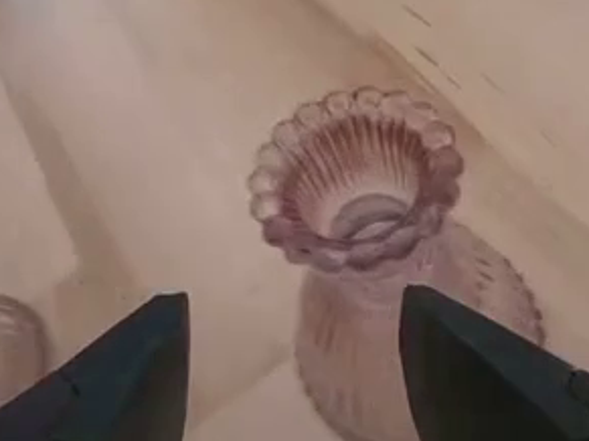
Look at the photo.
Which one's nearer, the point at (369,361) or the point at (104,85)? the point at (369,361)
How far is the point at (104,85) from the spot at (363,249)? 20.4 centimeters
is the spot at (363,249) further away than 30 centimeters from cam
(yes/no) no
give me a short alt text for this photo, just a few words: pinkish glass holder between dark gripper fingers
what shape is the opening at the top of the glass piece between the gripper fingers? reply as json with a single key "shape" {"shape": "round"}
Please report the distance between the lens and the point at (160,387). 7.9 centimeters
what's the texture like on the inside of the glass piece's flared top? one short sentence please it has ridges running down toward the center.
